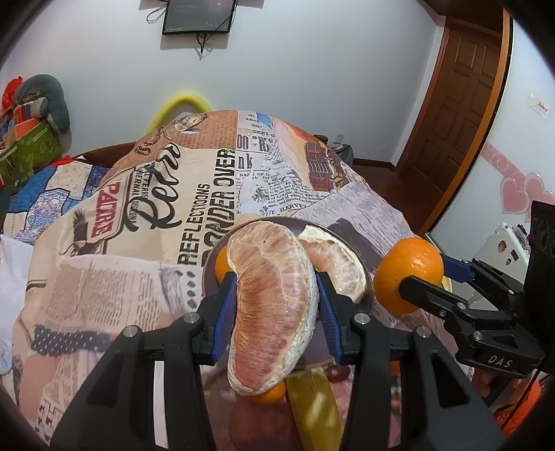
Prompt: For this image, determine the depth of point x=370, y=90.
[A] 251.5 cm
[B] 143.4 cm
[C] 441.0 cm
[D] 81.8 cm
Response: B

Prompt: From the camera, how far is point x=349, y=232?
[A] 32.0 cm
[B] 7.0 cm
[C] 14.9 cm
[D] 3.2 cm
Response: A

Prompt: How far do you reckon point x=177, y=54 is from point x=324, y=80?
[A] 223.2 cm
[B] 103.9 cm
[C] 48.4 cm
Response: B

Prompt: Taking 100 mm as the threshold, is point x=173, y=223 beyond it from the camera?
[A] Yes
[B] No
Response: A

